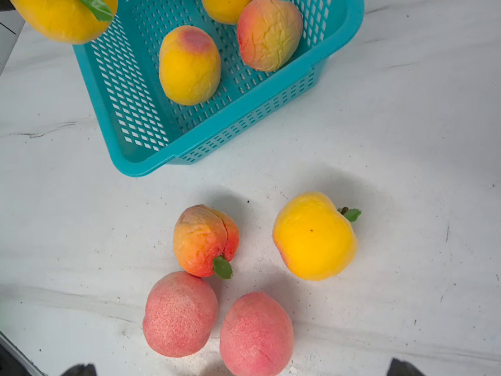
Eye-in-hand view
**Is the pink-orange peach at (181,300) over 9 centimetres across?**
nope

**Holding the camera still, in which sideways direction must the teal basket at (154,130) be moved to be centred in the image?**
right

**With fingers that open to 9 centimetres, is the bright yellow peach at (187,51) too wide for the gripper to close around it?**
nope

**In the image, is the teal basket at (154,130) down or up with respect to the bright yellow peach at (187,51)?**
down

